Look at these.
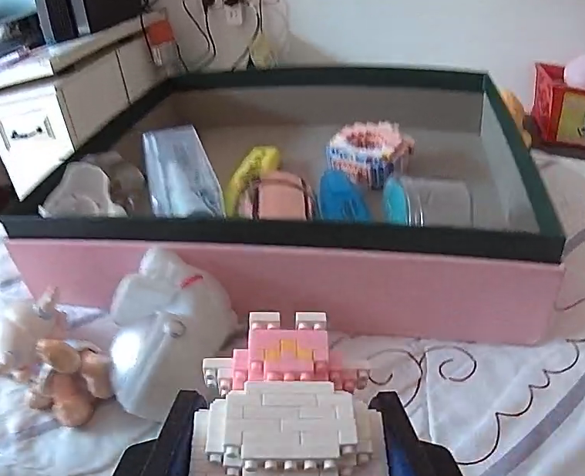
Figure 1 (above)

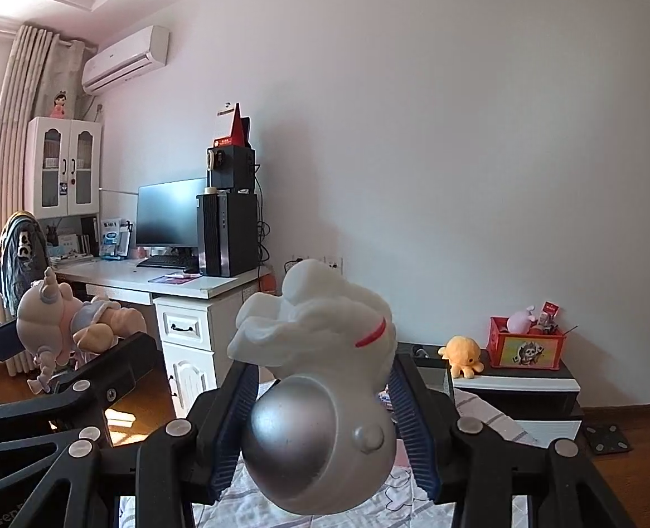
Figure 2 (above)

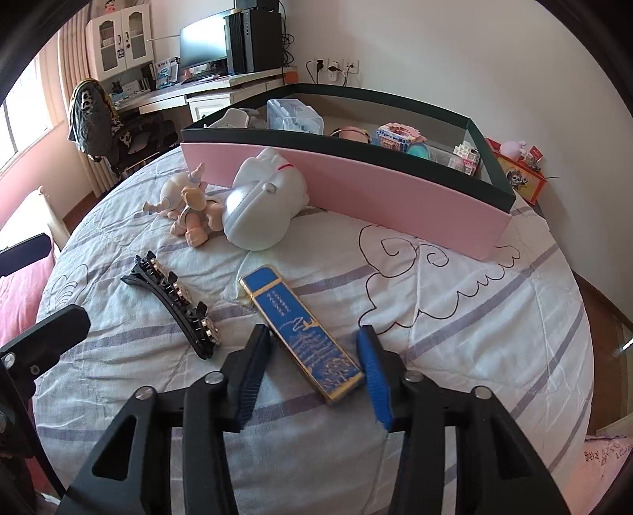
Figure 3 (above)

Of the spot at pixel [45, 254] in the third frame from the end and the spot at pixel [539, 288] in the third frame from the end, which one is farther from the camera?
The spot at pixel [45, 254] in the third frame from the end.
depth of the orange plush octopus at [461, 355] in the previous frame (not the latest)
124.5 cm.
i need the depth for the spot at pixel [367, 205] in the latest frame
16.5 cm.
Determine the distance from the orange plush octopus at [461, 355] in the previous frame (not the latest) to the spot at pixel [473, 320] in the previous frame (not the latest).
30.7 cm.
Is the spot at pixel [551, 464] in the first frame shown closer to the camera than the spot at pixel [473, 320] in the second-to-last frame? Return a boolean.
True
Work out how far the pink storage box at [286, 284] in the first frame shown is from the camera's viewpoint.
20.5 cm.
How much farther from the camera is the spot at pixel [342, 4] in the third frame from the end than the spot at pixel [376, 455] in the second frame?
114.6 cm.
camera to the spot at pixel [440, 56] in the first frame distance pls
123.5 cm.
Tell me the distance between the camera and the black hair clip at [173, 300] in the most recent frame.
12.1 cm.
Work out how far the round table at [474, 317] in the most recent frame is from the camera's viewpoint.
12.2 cm.
